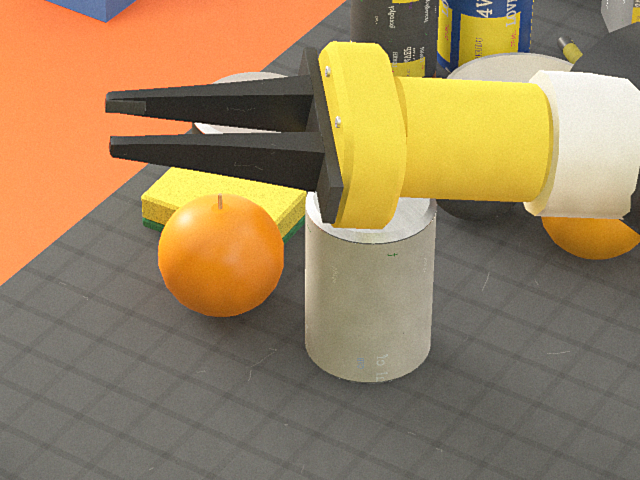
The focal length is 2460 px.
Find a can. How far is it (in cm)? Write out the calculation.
Location: (370, 293)
Edges: (305, 286), (432, 292)
Span in pixels = sqrt((432 - 305)^2 + (292 - 286)^2) = 127 px
Actual span ≈ 7.3 cm
Distance from the camera = focal length * actual span / span in pixels = 2460 * 7.3 / 127 = 141.4 cm
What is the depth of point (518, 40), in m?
1.662
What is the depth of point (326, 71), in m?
1.112
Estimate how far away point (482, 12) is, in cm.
163.9
